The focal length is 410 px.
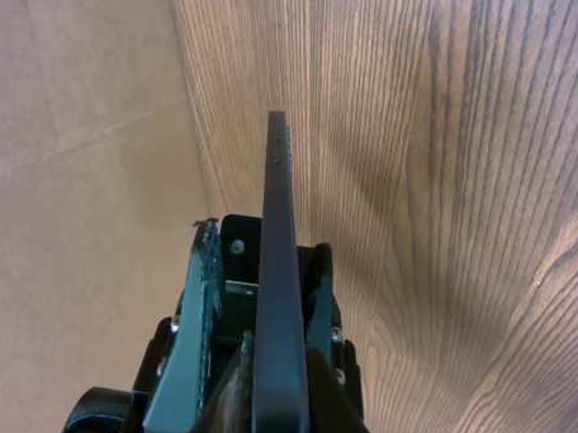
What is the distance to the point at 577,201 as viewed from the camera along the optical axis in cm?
26.7

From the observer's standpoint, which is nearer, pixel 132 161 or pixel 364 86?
pixel 364 86

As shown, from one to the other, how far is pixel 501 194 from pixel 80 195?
14.66 inches

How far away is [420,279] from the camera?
391 millimetres

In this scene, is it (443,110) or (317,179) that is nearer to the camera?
(443,110)

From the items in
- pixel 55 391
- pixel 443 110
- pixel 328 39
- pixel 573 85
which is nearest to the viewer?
pixel 573 85

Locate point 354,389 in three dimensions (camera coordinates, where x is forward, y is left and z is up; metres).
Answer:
(0.197, -0.031, -0.083)

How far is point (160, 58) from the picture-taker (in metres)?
0.411

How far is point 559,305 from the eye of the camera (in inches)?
12.44

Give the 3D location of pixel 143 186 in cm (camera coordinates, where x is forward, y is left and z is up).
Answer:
(45.7, 16.1, 3.3)

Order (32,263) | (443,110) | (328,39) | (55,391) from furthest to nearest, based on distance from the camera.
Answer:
(55,391) > (32,263) > (328,39) > (443,110)

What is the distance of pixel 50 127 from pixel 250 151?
186 millimetres

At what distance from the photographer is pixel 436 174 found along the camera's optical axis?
0.321 metres

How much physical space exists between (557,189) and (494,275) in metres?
0.094

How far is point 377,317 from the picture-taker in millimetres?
462

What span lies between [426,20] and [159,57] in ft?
0.866

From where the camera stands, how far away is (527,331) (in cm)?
34.7

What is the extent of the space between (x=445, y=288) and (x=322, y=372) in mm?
331

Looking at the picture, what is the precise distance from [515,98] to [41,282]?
0.435 metres

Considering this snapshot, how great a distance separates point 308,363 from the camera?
0.263 ft

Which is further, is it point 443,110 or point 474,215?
point 474,215

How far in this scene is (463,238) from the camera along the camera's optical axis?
337mm

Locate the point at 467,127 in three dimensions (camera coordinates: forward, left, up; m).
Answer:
(0.286, -0.125, 0.063)
